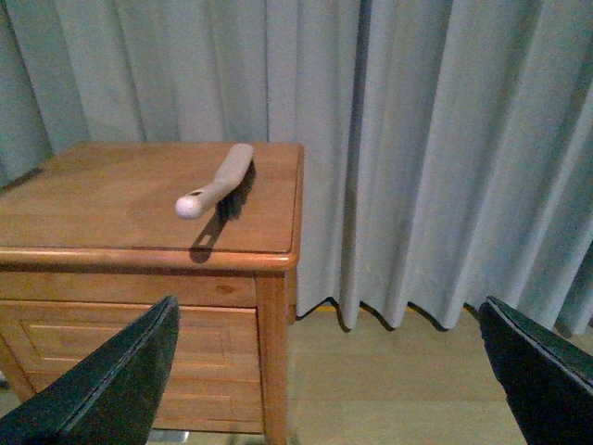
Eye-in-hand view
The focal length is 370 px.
**Question:** From where the camera is, is the spot at (x=556, y=181) the more distant one compared to the spot at (x=116, y=428)? Reply YES or NO.
**Answer:** YES.

**Question:** Give the depth of the spot at (x=269, y=112) relative to the camera. [millimeters]
**Answer:** ~768 mm.

**Question:** How far is the spot at (x=116, y=428) away from the spot at (x=287, y=36)? [millimeters]
**Answer:** ~738 mm.

**Question:** Of the spot at (x=293, y=257) and the spot at (x=481, y=131), is the latter farther from the camera? Reply YES or NO.
**Answer:** YES.

**Question:** Does the spot at (x=287, y=36) fall at a range of less than 300 mm from the camera? Reply YES or NO.
**Answer:** NO.

**Question:** how about the spot at (x=130, y=60), is it farther than 1100 mm from the camera
Reply YES or NO.
**Answer:** NO.

**Question:** Please determine how far apart the spot at (x=481, y=131) and the spot at (x=556, y=181) are. [millimeters]
**Answer:** ~197 mm.

